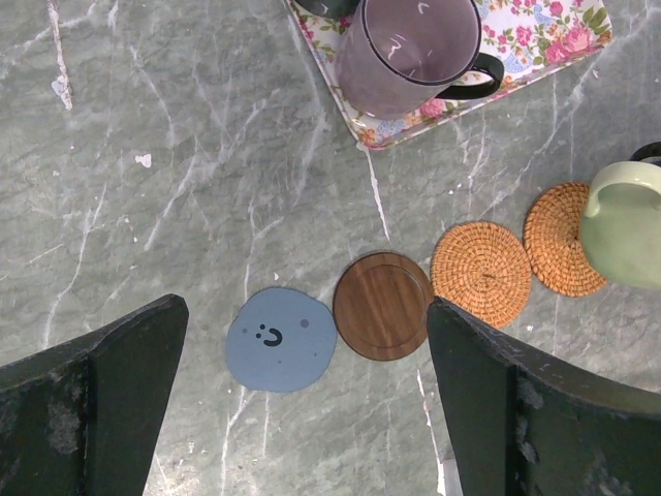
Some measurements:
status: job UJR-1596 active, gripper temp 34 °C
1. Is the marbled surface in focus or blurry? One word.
Focused
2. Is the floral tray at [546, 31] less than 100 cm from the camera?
Yes.
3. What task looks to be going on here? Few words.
Arranging mugs and coasters
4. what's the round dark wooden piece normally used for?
Resting a drink on
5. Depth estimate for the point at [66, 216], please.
32.5 cm.
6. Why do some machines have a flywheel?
It stores rotational energy and smooths out changes in speed.
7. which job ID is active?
UJR-1596
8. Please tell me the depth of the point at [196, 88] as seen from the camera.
35.5 cm.
